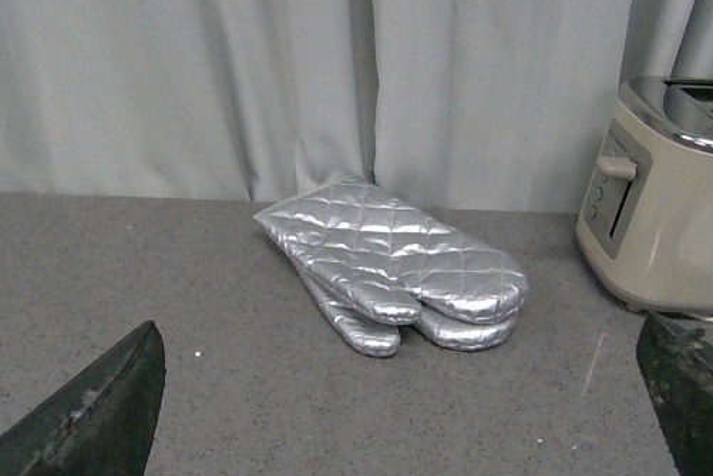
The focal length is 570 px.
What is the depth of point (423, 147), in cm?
64.3
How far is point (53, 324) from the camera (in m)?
0.50
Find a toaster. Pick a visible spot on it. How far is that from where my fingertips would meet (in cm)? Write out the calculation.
Where the fingertips would meet: pixel (398, 332), depth ≈ 10.2 cm
Toaster: pixel (688, 228), depth ≈ 47.2 cm
Forward = object depth − fingertip depth = 47.2 − 10.2 = 37.0 cm
Right of the fingertips ≈ 28.1 cm
Down from the fingertips ≈ -1.9 cm
Straight-line distance = √(forward² + right² + down²) = √(37.0² + 28.1² + (-1.9)²) = 46.5 cm
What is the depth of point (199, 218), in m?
0.67
